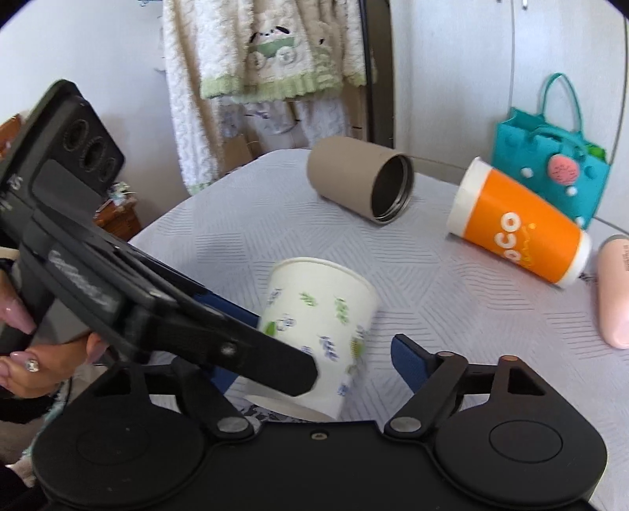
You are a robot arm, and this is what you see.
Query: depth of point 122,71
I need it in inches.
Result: 33.1
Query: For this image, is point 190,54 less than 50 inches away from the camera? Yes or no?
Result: Yes
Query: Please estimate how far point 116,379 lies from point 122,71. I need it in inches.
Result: 57.3
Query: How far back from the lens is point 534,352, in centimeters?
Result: 17.3
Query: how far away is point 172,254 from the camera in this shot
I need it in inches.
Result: 11.7
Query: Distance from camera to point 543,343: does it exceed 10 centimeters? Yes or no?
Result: Yes
